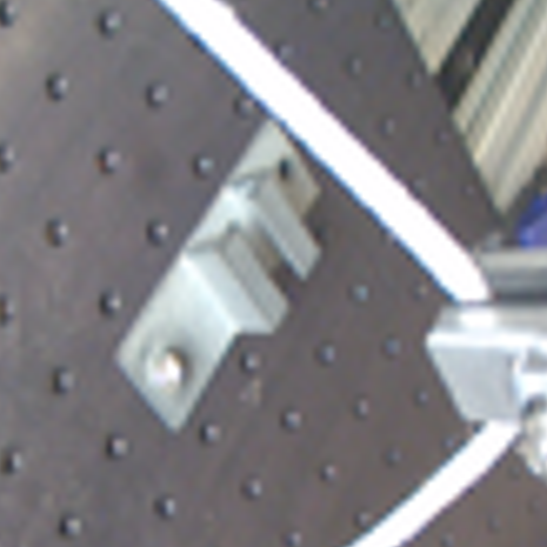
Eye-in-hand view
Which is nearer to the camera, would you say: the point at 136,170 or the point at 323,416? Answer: the point at 136,170
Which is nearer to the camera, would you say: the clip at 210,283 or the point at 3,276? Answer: the point at 3,276
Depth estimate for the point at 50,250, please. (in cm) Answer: 21.0 centimeters
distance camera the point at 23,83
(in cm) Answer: 20.6 centimeters
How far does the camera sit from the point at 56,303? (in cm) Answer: 21.1 centimeters
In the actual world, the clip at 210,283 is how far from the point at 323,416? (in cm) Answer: 6.5 centimeters
